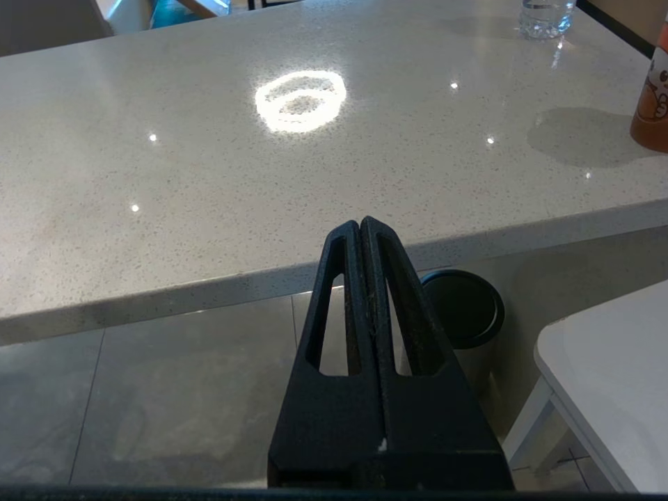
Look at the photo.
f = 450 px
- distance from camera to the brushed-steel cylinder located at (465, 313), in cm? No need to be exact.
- 91 cm
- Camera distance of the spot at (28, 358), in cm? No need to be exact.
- 127 cm
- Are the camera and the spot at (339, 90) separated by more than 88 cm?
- no
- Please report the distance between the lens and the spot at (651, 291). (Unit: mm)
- 447 mm
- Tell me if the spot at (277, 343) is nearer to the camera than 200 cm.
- yes
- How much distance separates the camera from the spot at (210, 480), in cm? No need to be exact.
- 102 cm
